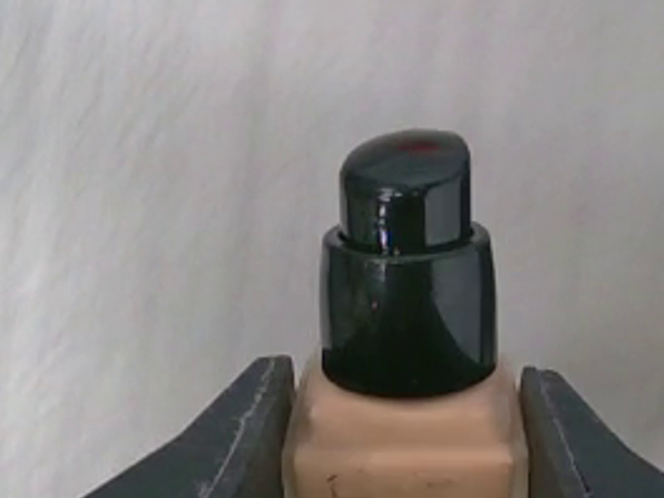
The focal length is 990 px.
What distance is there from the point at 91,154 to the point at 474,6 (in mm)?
124

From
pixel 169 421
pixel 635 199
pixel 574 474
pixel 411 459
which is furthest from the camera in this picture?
pixel 635 199

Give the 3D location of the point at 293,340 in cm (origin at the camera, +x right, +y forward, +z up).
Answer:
(-1.1, 29.7, -2.8)

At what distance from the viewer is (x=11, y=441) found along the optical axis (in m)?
0.285

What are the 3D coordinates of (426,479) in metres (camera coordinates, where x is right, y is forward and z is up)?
(0.012, 0.118, -0.028)

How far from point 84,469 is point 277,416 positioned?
181 millimetres

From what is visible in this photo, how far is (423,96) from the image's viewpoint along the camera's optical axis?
304 mm

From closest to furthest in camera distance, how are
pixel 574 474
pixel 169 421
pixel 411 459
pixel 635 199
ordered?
pixel 574 474, pixel 411 459, pixel 169 421, pixel 635 199

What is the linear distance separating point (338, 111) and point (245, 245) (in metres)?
0.049

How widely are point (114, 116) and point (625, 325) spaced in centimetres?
17.2

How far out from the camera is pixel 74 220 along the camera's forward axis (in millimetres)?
288

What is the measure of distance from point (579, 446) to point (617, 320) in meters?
0.220

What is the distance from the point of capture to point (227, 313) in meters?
0.294

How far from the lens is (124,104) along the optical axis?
11.41 inches

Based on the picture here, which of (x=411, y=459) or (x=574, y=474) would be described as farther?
(x=411, y=459)

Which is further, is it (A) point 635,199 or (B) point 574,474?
(A) point 635,199

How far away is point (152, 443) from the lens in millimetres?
291

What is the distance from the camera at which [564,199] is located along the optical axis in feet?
1.023

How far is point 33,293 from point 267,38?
9.9 cm

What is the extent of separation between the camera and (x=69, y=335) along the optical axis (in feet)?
0.942

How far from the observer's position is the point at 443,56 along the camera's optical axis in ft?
1.002

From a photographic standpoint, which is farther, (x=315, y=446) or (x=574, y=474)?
(x=315, y=446)

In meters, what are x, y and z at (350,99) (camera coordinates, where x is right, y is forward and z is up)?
(0.006, 0.301, 0.045)
